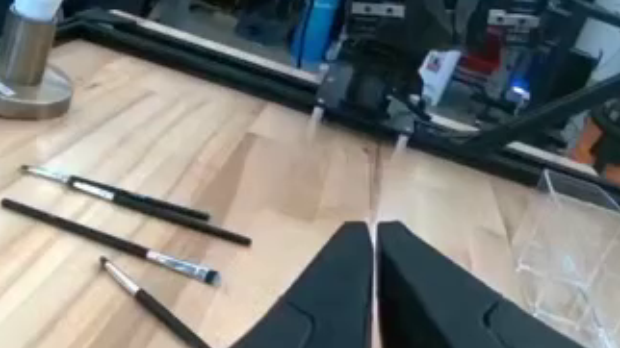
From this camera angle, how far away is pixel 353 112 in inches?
29.48

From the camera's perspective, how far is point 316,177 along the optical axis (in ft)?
1.95

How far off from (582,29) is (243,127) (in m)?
3.45

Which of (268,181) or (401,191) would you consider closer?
(268,181)

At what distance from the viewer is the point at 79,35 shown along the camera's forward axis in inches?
29.77

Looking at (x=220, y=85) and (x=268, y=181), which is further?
(x=220, y=85)

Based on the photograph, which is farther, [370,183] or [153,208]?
[370,183]

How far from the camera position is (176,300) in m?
0.38

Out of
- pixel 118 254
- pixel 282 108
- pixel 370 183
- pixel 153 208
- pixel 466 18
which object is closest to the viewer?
pixel 118 254

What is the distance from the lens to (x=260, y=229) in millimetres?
480

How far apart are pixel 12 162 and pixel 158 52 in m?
0.33

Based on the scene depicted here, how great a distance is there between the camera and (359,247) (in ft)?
0.30

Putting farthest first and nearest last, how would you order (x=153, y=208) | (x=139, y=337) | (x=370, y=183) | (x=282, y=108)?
(x=282, y=108), (x=370, y=183), (x=153, y=208), (x=139, y=337)

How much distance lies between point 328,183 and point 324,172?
23mm

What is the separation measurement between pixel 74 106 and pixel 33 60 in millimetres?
60

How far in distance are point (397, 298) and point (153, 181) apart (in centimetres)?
43.1

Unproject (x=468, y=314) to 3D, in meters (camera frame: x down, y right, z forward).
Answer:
(0.016, 0.018, 0.072)

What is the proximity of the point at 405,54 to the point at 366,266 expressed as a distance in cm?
67.5

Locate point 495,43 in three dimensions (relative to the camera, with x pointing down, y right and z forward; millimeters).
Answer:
(-125, 176, 584)

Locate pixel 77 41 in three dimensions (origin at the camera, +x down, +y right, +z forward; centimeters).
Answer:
(-16.1, -28.0, 75.0)

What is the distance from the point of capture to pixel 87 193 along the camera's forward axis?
0.45 m

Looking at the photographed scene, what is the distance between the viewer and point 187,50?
795 millimetres

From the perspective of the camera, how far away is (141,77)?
697mm
